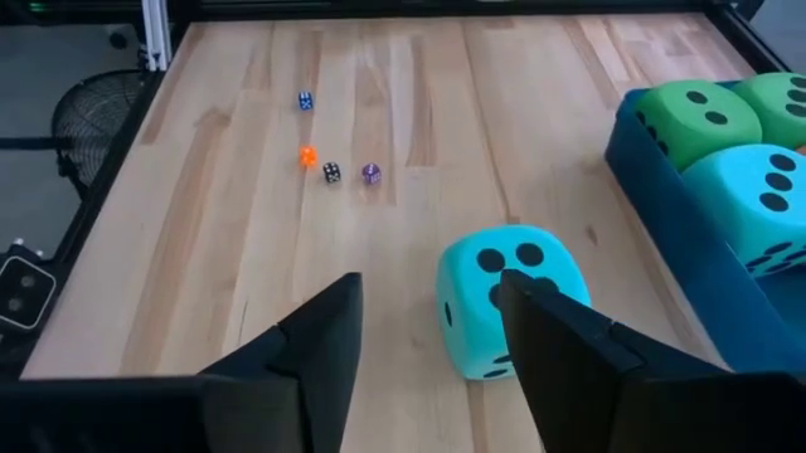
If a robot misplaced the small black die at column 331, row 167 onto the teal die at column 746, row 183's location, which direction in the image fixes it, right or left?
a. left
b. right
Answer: a
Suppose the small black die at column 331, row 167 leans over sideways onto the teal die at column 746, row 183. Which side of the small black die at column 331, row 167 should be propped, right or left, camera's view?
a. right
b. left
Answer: a
